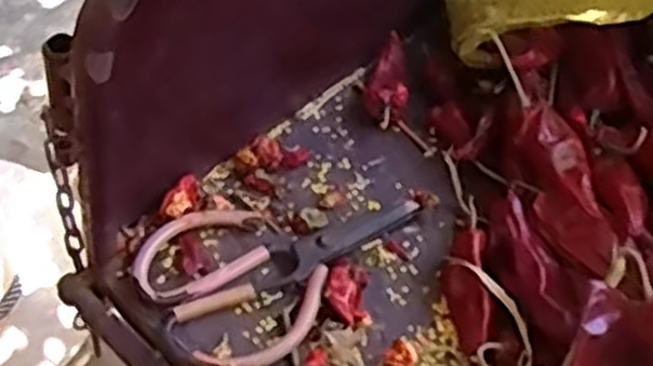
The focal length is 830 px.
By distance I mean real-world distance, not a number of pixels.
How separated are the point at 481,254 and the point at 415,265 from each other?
4.1 cm

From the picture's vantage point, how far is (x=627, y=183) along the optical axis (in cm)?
50.7

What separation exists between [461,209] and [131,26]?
279 mm

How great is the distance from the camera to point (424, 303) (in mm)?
517

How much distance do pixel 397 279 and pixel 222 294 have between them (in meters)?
0.111

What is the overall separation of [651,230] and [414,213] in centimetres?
14.0

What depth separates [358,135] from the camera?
1.982ft

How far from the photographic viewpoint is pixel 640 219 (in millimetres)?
485

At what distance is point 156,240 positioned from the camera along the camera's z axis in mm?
505

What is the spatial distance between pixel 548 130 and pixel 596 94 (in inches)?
2.14

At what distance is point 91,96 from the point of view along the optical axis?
1.257ft

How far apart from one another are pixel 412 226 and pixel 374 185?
0.042 meters

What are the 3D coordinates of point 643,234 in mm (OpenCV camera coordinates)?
(177, 29, 484)

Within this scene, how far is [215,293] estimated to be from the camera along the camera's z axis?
49.0 cm

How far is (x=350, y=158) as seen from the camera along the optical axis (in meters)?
0.585

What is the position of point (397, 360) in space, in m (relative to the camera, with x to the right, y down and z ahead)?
(0.039, 0.100, 0.481)

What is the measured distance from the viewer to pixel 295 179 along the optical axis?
560mm

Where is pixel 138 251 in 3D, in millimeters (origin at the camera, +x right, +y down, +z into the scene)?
(-113, 41, 496)
